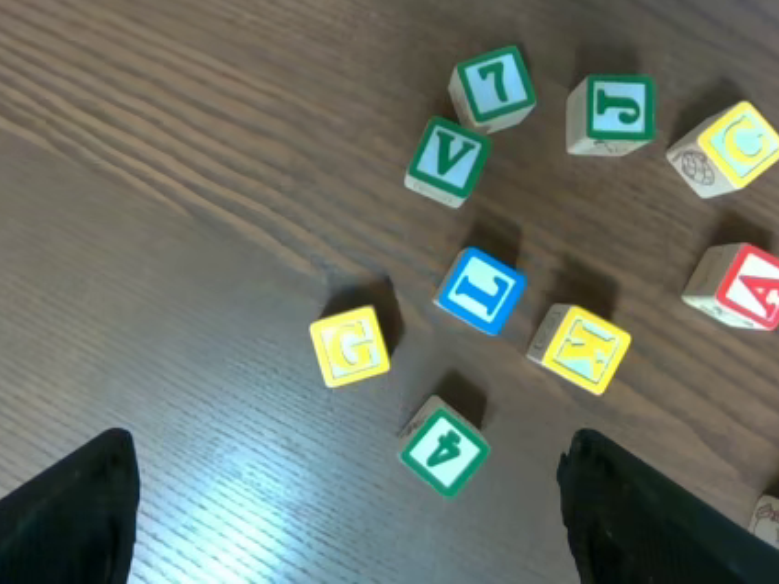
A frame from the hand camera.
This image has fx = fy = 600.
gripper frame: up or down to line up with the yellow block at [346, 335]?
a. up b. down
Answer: b. down
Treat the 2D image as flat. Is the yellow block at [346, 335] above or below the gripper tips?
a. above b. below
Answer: a. above
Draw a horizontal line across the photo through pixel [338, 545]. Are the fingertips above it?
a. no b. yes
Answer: b. yes
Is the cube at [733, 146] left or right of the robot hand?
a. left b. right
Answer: b. right
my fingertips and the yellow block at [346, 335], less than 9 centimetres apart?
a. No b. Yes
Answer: a. No
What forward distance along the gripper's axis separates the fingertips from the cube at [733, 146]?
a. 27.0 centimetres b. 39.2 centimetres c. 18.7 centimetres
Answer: c. 18.7 centimetres
